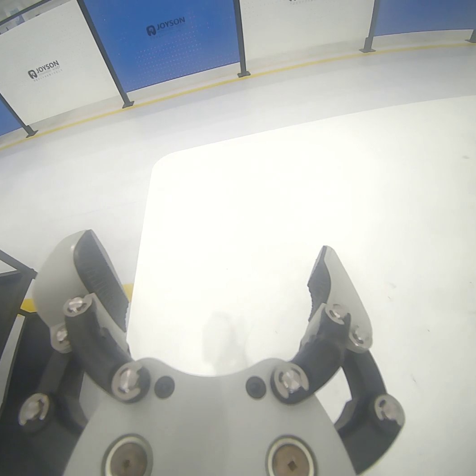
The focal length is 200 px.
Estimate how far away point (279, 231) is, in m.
0.293
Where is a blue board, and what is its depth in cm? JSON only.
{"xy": [153, 42], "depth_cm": 191.5}
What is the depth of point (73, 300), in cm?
7.9
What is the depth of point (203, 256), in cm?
29.3
